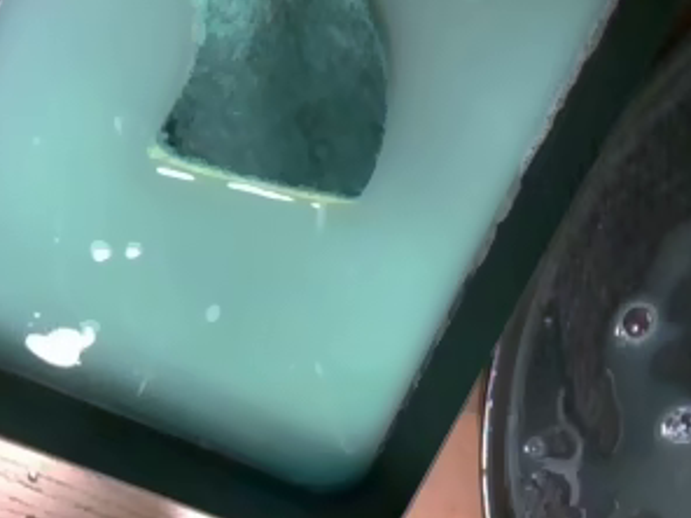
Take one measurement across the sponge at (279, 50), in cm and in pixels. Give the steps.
True span: about 5.6 cm
Edges: (201, 46), (385, 56)
Span in the image = sqrt((385 - 201)^2 + (56 - 46)^2) = 184 px
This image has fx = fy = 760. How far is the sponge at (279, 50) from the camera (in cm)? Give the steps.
Depth = focal length * true span / span in the image = 760 * 5.6 / 184 = 23.1 cm
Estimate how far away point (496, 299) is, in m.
0.265
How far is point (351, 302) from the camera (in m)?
0.266
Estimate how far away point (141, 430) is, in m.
0.261
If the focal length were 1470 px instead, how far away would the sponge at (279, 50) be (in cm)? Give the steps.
Depth = focal length * true span / span in the image = 1470 * 5.6 / 184 = 44.7 cm
